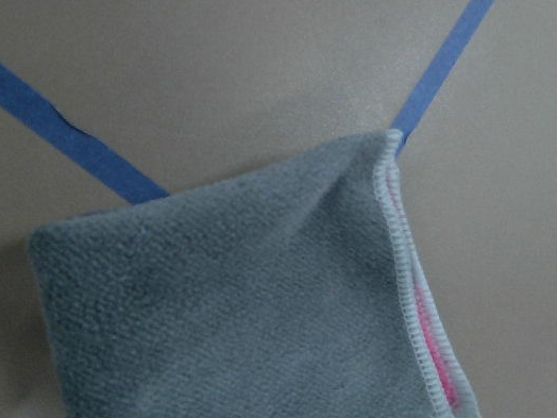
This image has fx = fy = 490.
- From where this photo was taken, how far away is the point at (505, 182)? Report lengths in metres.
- It's roughly 0.225 metres from the lens.
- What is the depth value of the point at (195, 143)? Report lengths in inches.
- 6.7 inches from the camera.
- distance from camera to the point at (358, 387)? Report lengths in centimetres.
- Maybe 18.6 centimetres.
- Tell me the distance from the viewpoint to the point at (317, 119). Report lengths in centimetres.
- Close to 18.8 centimetres.
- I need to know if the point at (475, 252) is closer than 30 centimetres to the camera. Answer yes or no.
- yes
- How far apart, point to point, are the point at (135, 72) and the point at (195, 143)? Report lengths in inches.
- About 1.2 inches apart.
